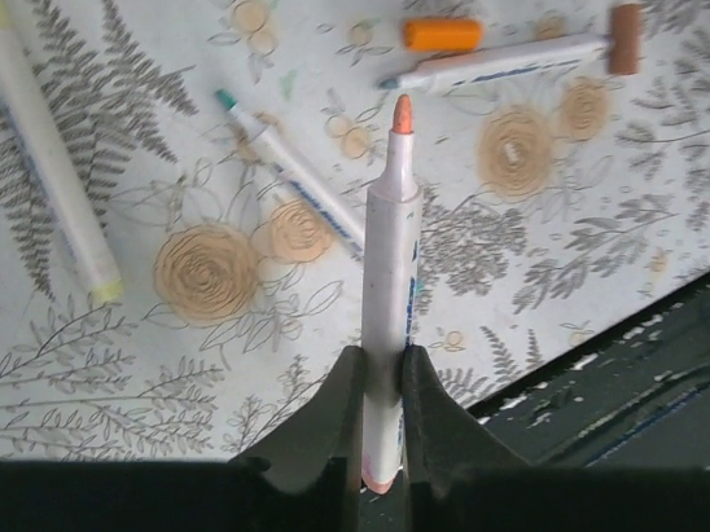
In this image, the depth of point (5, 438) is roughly 0.214 m.
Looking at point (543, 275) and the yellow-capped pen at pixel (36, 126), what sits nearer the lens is the yellow-capped pen at pixel (36, 126).
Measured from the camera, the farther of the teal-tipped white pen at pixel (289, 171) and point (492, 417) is point (492, 417).
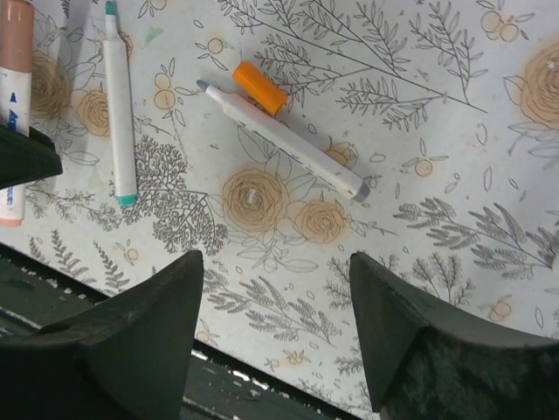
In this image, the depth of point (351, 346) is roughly 0.244 m.
